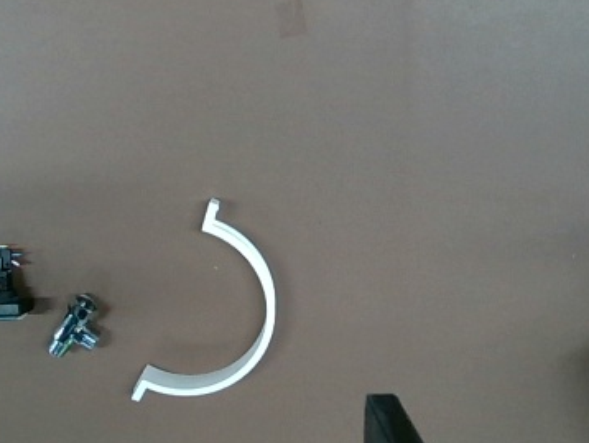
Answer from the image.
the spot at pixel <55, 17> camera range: 52 cm
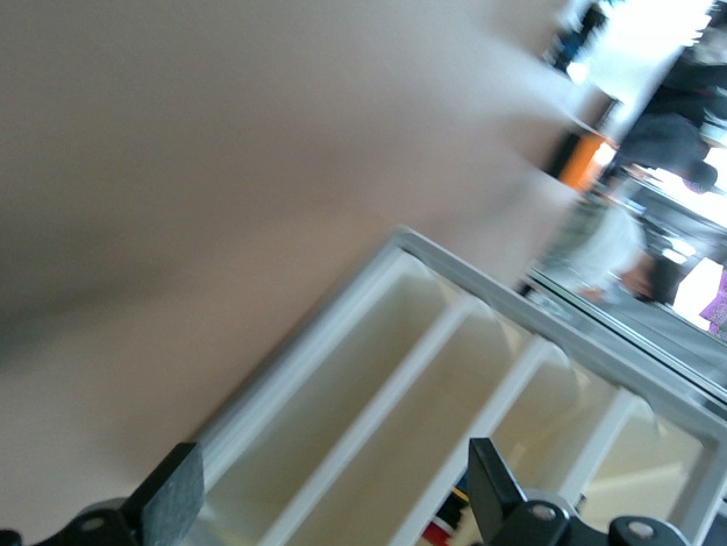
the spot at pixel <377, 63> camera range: 25 cm
